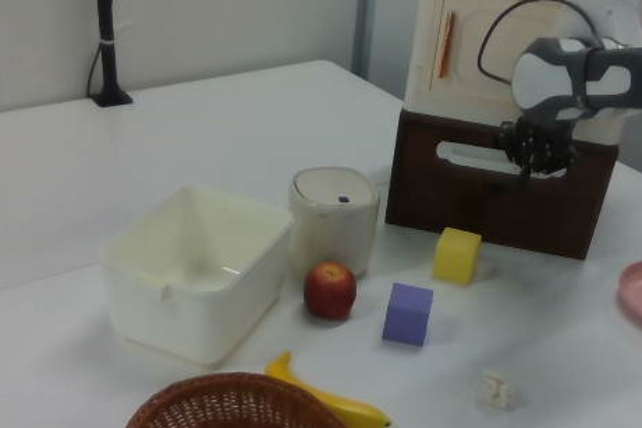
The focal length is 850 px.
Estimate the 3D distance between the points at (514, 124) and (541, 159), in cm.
6.6
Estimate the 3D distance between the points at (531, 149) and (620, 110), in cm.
22.8
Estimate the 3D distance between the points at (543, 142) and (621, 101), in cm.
36.2
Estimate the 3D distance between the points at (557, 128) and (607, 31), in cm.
18.4
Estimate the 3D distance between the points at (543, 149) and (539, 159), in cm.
2.2
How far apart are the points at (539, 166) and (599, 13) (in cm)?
29.6
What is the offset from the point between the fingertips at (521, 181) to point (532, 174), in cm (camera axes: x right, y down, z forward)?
1.1, -0.8, -2.7
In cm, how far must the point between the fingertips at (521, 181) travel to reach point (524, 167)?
4.1
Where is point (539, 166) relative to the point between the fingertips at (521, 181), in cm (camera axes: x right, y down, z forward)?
1.8, -1.9, -4.4
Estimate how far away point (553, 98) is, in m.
0.98
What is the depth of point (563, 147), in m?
1.24
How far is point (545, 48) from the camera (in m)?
1.00
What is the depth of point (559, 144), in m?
1.24
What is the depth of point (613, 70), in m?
0.89
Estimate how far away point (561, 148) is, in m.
1.24
